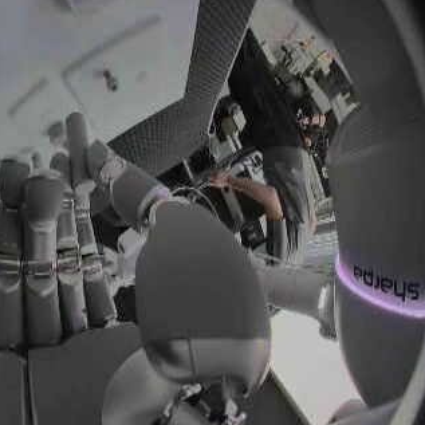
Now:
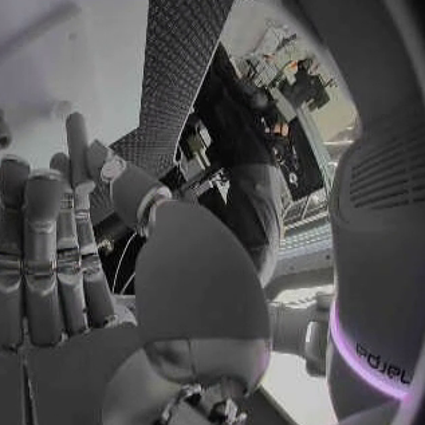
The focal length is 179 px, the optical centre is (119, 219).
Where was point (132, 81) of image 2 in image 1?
[182, 62]
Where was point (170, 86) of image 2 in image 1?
[209, 64]
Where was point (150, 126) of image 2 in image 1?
[192, 98]
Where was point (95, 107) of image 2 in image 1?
[158, 78]
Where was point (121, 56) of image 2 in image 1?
[177, 47]
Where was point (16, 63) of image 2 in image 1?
[124, 44]
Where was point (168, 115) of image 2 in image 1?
[206, 91]
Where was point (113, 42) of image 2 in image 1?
[174, 38]
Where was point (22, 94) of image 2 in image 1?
[121, 62]
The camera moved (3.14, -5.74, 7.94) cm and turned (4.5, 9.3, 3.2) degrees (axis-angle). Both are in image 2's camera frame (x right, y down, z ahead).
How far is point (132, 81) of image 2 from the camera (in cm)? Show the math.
In image 1: (182, 62)
Lens distortion: too large to triangulate
Estimated depth ≈ 15.1 cm
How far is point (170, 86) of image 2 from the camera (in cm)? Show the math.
In image 1: (209, 64)
Lens distortion: too large to triangulate
Estimated depth ≈ 19.5 cm
